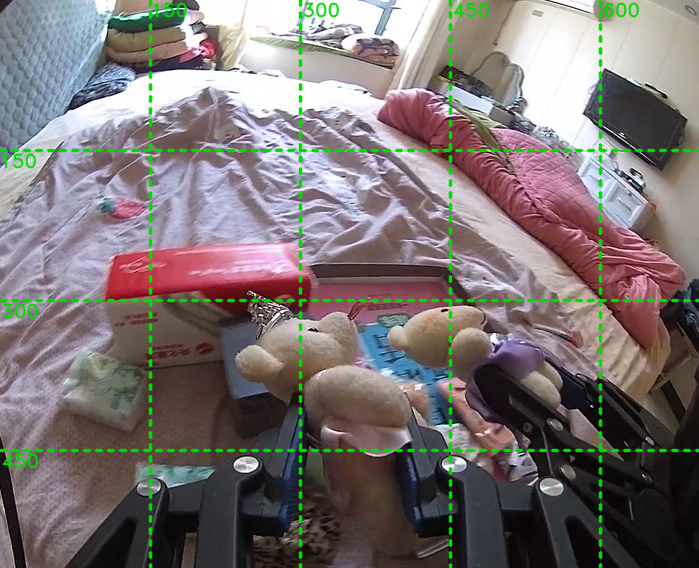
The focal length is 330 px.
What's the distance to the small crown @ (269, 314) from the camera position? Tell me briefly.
Somewhere near 134 mm.
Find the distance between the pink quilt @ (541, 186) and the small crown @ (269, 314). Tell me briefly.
Just about 1013 mm.
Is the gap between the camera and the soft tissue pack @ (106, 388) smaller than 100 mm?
No.
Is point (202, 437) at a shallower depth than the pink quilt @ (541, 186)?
Yes.
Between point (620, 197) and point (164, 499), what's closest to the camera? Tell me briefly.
Point (164, 499), it seems.
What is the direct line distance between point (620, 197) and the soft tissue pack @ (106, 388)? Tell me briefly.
Approximately 2406 mm.
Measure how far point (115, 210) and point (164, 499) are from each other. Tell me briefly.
Around 464 mm, point to point.
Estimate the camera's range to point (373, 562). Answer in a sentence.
It's 178 mm away.
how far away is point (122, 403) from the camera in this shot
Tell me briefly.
About 190 mm from the camera.
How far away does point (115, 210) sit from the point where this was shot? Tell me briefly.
Roughly 376 mm from the viewpoint.
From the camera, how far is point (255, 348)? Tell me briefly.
Around 113 mm.
